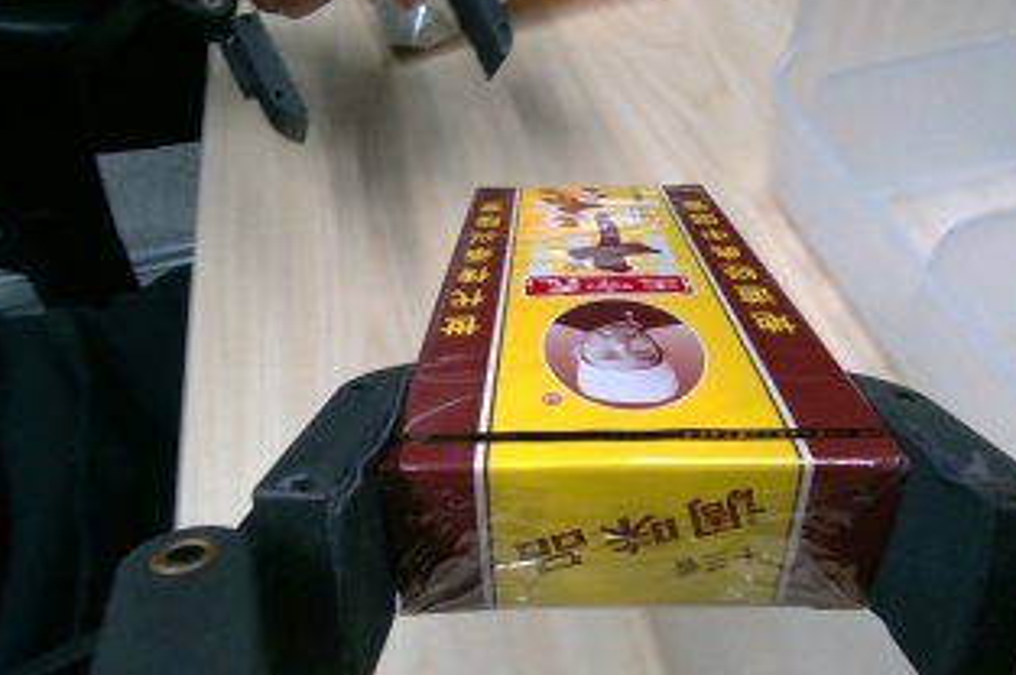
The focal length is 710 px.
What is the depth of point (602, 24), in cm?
38.9
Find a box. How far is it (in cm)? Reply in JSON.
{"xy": [644, 459], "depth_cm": 7.6}
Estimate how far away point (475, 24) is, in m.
0.276
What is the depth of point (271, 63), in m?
0.241
